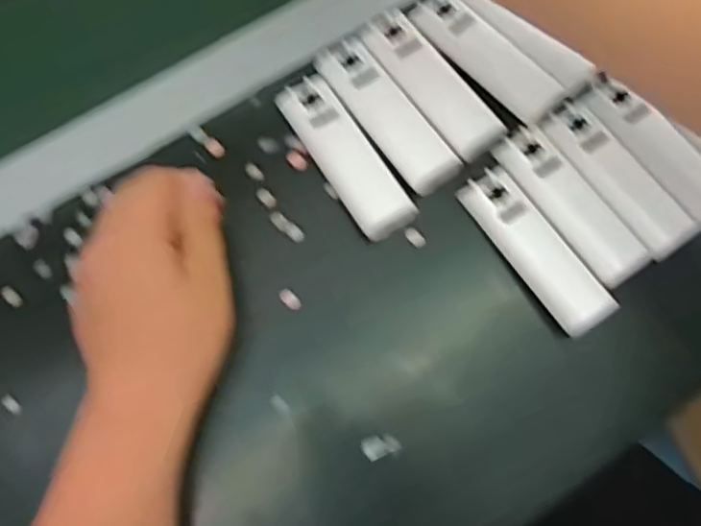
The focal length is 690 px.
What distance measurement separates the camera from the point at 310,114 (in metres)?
0.414

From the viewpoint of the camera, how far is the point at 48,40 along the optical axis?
0.681 meters

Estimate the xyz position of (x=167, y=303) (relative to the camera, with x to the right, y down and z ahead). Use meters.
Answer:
(-0.089, 0.020, 0.332)

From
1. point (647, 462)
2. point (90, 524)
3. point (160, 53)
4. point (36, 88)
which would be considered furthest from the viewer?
point (160, 53)

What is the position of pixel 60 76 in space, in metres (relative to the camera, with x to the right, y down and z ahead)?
(-0.292, -0.188, 0.691)

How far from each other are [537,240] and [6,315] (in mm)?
308

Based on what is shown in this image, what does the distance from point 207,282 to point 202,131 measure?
0.121m

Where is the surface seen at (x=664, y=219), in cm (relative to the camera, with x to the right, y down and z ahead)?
(18.5, -2.6, 40.3)

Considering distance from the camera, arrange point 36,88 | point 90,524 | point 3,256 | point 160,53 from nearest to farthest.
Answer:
point 90,524 < point 3,256 < point 36,88 < point 160,53

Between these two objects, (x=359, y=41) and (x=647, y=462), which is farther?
(x=647, y=462)

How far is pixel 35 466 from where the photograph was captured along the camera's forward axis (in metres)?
0.376

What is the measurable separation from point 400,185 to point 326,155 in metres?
0.048

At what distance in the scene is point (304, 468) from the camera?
74.9 centimetres

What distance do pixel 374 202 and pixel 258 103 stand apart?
9.9 cm

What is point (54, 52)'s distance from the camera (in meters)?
0.685

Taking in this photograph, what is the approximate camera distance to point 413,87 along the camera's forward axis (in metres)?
0.424

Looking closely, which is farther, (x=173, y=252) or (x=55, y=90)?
(x=55, y=90)

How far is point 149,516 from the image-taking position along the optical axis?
0.324 meters

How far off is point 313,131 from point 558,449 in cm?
51.4

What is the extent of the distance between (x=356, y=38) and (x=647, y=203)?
205 millimetres

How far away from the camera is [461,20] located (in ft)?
1.411

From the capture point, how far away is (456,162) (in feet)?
1.345
